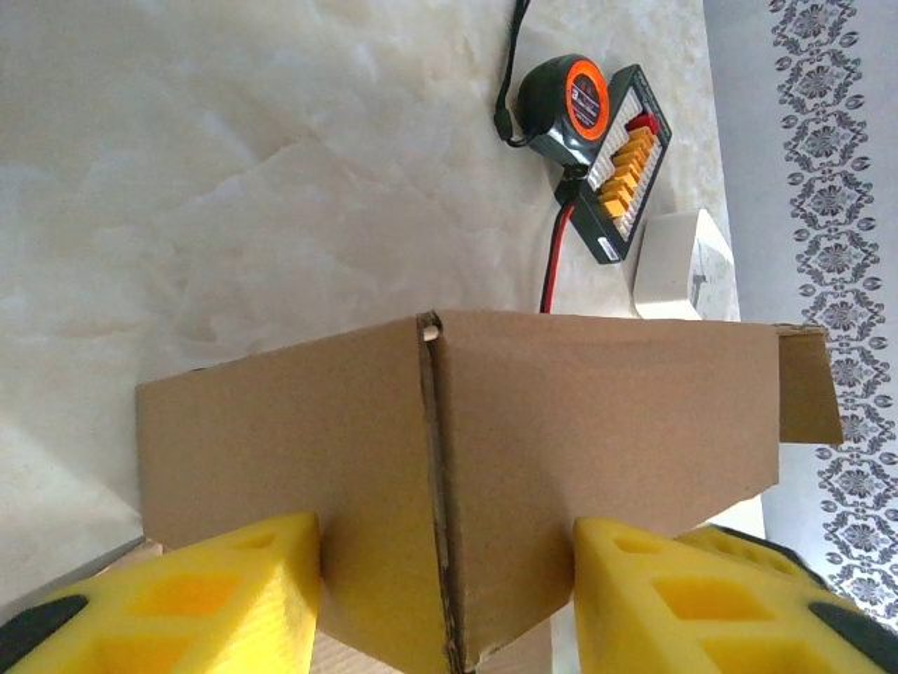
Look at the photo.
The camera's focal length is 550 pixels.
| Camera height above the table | 0.21 metres |
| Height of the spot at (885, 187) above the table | 0.12 metres |
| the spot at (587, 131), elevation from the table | 0.03 metres |
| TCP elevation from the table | 0.14 metres |
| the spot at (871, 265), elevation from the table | 0.10 metres |
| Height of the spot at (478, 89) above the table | 0.00 metres |
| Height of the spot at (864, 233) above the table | 0.10 metres |
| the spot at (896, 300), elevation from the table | 0.12 metres |
